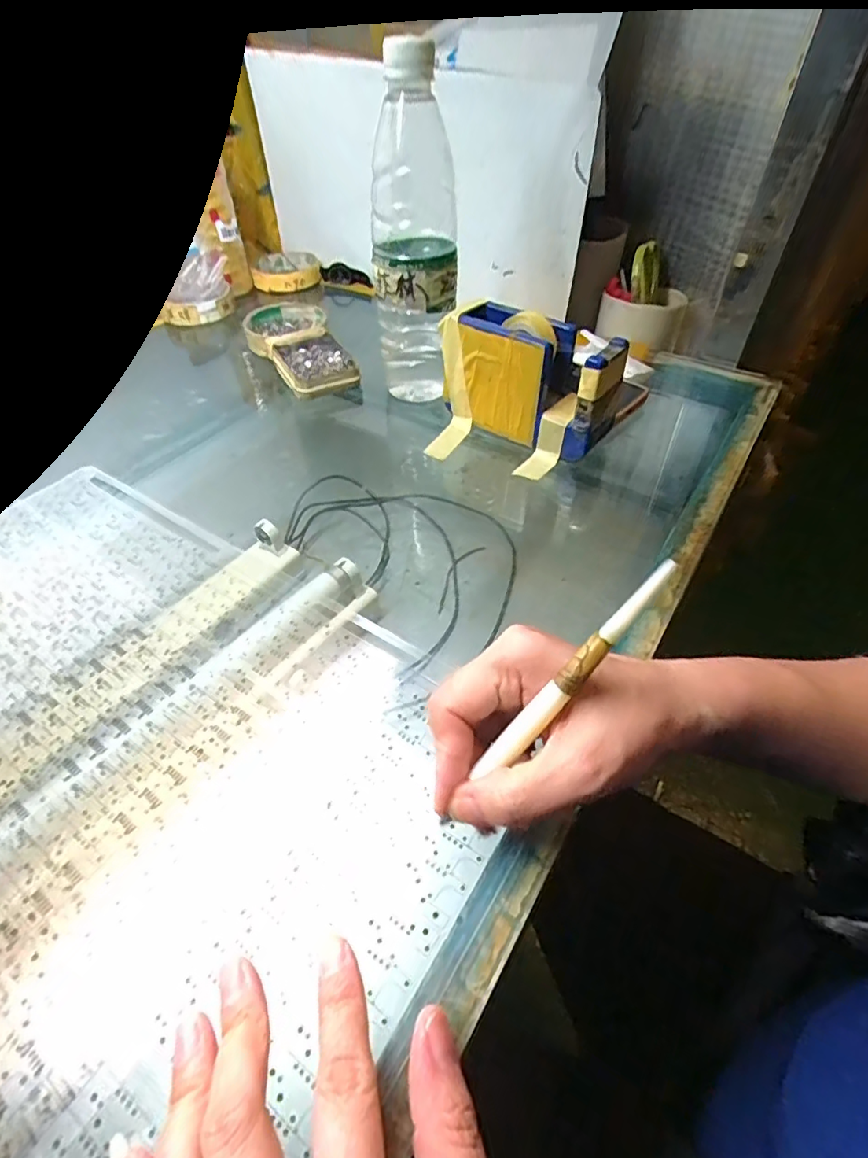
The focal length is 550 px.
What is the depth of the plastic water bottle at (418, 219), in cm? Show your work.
Opposite edges: (413, 35), (413, 403)
Actual size ≈ 27.4 cm
Size in pixels = 403 - 35 = 368 px
Distance = focal length · actual size / size in pixels = 550 · 27.4 / 368 = 41.0 cm
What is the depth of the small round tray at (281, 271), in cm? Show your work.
Opposite edges: (251, 275), (320, 272)
Actual size ≈ 8.9 cm
Size in pixels = √((320 - 251)² + (275 - 272)²) = 69 px
Distance = focal length · actual size / size in pixels = 550 · 8.9 / 69 = 70.9 cm
